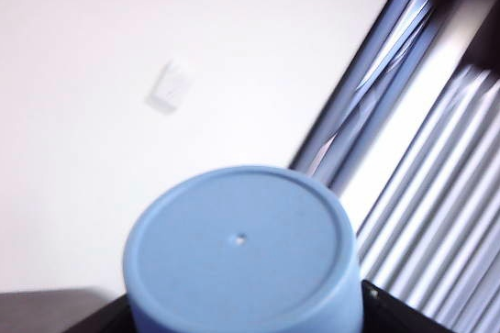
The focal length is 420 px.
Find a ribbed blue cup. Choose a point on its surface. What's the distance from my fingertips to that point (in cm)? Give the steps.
Where the fingertips would meet: pixel (253, 295), depth: about 13.3 cm
Ribbed blue cup: pixel (241, 266), depth: about 9.2 cm
Ahead = object depth - fingertip depth = 9.2 - 13.3 = -4.1 cm
Right of the fingertips: about -0.3 cm
Down from the fingertips: about -1.5 cm
Straight-line distance = sqrt(ahead^2 + right^2 + down^2) = sqrt((-4.1)^2 + (-0.3)^2 + (-1.5)^2) = 4.4 cm
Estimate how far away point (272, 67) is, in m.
1.02
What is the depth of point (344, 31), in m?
1.19
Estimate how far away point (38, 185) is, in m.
0.72
